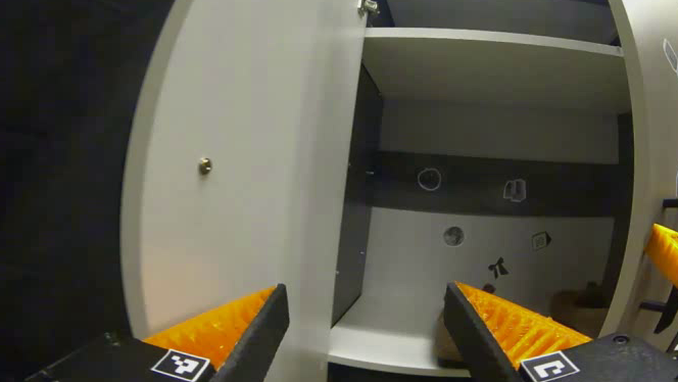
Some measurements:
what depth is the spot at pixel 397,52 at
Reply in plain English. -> It's 36.0 centimetres away.
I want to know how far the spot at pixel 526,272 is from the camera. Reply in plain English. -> Its depth is about 49.7 centimetres.
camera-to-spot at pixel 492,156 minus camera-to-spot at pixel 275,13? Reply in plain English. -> Just about 34.6 centimetres.
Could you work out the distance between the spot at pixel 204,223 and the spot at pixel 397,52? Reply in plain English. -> It's about 32.4 centimetres.
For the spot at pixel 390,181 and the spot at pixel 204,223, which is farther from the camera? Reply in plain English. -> The spot at pixel 390,181 is farther.
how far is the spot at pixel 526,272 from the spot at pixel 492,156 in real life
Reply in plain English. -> I'd say 24.7 centimetres.
